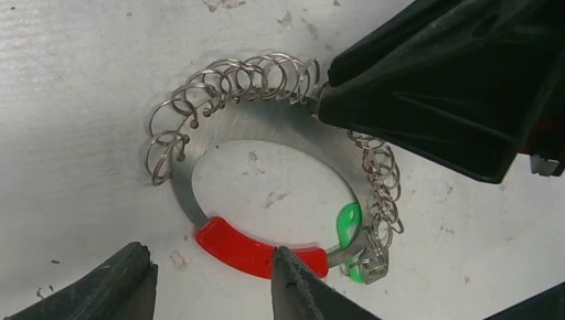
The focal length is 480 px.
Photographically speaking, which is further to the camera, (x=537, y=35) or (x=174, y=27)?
(x=174, y=27)

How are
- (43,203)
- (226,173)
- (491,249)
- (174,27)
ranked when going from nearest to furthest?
(43,203), (174,27), (226,173), (491,249)

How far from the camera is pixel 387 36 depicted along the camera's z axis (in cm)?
21.8

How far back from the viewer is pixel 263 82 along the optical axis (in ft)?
0.778

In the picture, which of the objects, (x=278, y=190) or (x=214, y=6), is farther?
(x=278, y=190)

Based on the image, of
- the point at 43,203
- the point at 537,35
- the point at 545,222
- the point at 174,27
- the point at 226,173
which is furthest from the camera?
the point at 545,222

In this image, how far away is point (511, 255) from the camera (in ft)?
1.220

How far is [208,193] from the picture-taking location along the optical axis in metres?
0.227

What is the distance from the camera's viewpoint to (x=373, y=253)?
29.0cm

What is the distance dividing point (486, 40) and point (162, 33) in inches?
4.95

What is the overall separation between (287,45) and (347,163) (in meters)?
0.073

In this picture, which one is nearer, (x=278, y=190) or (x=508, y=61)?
(x=508, y=61)

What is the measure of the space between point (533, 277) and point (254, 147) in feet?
0.914

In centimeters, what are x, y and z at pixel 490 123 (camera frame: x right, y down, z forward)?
(7.8, -1.4, 19.3)

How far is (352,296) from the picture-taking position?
288 mm

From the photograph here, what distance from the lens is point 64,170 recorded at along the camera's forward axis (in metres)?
0.189

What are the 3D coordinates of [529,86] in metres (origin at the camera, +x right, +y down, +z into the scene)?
(0.084, -0.025, 0.178)

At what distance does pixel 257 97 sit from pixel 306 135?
35 millimetres

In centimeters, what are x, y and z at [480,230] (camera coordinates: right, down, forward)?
(13.7, 4.9, 34.7)

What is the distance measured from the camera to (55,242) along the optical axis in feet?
0.621

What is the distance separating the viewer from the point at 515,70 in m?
0.176

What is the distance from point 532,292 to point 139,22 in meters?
0.362

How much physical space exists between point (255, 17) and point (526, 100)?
0.397 ft
